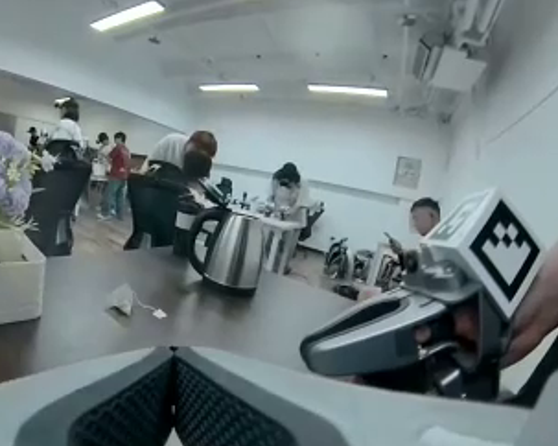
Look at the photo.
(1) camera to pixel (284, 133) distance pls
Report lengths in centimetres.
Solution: 575.5
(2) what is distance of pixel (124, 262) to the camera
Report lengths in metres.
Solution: 0.694
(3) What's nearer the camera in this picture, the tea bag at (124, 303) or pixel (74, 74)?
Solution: tea bag at (124, 303)
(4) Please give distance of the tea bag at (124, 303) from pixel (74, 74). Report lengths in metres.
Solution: 4.817
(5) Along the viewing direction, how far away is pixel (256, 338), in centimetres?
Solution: 52.1
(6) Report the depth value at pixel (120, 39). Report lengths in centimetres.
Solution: 376.1
